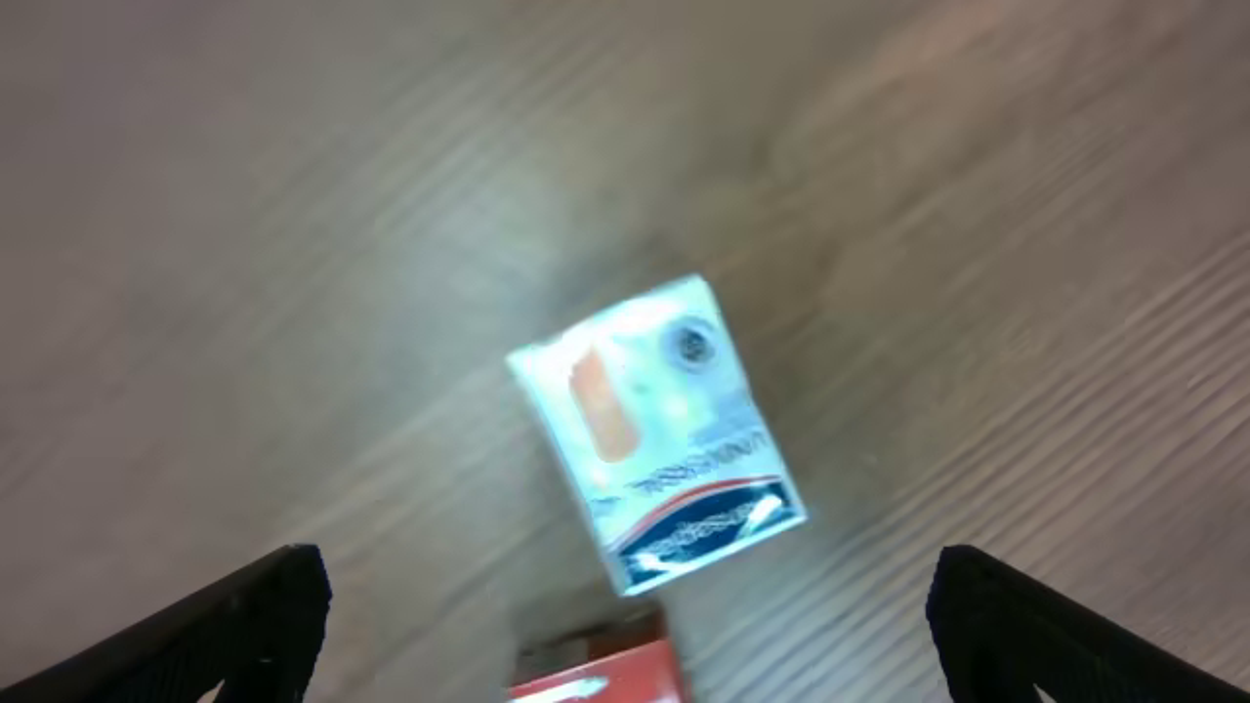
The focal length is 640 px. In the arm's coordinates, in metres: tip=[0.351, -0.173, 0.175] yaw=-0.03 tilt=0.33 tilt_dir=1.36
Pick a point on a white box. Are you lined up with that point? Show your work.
White box: at (655, 430)
Where the gripper would land: (597, 399)
Offset right in the picture ≈ 0.022 m
Offset up in the picture ≈ -0.012 m
Picture right, in the arm's axes = (cos(yaw), sin(yaw)) = (cos(-0.03), sin(-0.03)) = (1.000, -0.030)
Picture up, in the arm's axes = (-sin(yaw), cos(yaw)) = (0.030, 1.000)
Move = offset right · picture right + offset up · picture up = 0.022 · (1.000, -0.030) + (-0.012) · (0.030, 1.000) = (0.022, -0.013) m
New position = tip + move = (0.351, -0.173) + (0.022, -0.013) = (0.373, -0.186) m
Distance to move = √(0.022² + (-0.013)²) = 0.026 m
Lined up (within 0.02 m)? 0.026 ≥ 0.02, so no
